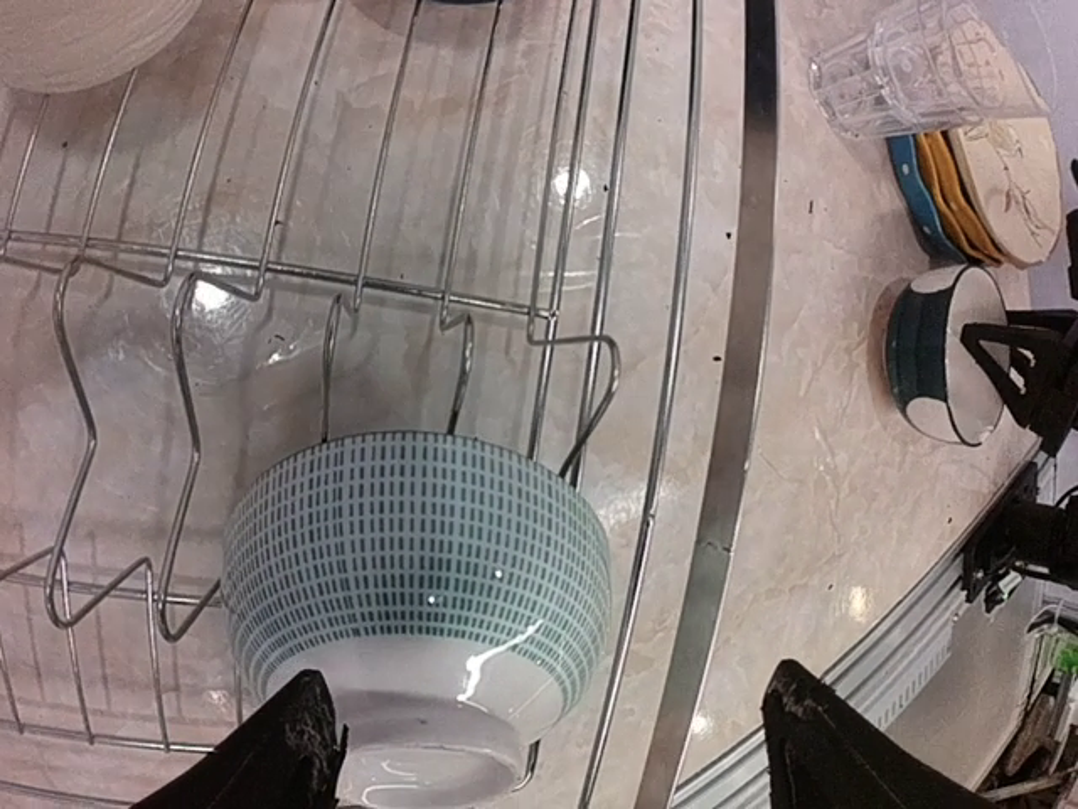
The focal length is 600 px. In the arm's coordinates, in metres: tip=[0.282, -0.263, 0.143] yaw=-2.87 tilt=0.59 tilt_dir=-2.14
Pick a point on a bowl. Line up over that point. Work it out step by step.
Bowl: pixel (418, 590)
Where the gripper would land: (495, 646)
Offset right in the picture: about -0.015 m
Offset up in the picture: about 0.013 m
Picture right, in the arm's axes = (cos(yaw), sin(yaw)) = (cos(-2.87), sin(-2.87)) = (-0.963, -0.268)
Picture up, in the arm's axes = (-sin(yaw), cos(yaw)) = (0.268, -0.963)
Move = offset right * picture right + offset up * picture up = -0.015 * (-0.963, -0.268) + 0.013 * (0.268, -0.963) = (0.018, -0.008) m
New position = tip + move = (0.282, -0.263) + (0.018, -0.008) = (0.300, -0.271) m
Length of the move = sqrt(0.018^2 + (-0.008)^2) = 0.01970 m
Lined up to begin with (within 0.02 m)? 0.01970 < 0.02, so yes
